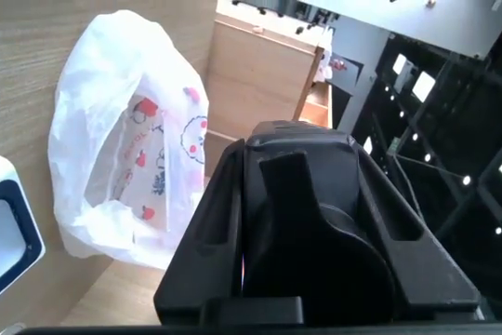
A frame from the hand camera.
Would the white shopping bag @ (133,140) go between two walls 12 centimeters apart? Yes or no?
No.

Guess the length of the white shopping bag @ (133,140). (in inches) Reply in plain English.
Tip to tip, the white shopping bag @ (133,140) measures about 12.2 inches.

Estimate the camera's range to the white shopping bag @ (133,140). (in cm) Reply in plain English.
The range from the camera to the white shopping bag @ (133,140) is 50.4 centimeters.

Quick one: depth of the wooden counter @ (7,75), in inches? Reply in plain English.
In camera coordinates, the wooden counter @ (7,75) has a depth of 10.3 inches.

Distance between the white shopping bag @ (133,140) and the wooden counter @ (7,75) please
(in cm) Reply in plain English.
Measured point to point, the white shopping bag @ (133,140) and the wooden counter @ (7,75) are 24.6 centimeters apart.

